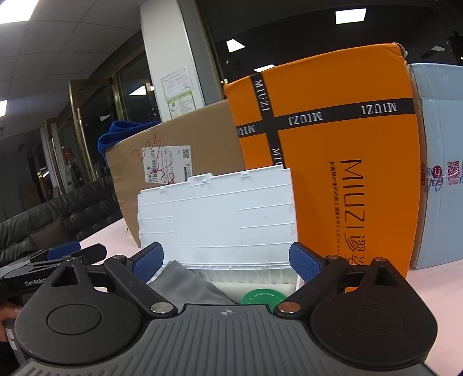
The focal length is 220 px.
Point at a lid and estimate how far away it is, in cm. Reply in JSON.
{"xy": [217, 220], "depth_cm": 23.8}
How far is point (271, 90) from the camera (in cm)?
20.4
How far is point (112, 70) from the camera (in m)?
2.444
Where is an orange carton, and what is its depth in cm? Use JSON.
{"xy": [333, 162], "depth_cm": 19.6}
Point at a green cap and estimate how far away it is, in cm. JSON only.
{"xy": [262, 296], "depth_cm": 19.3}
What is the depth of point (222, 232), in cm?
23.4
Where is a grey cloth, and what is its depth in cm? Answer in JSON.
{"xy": [188, 286], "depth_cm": 22.2}
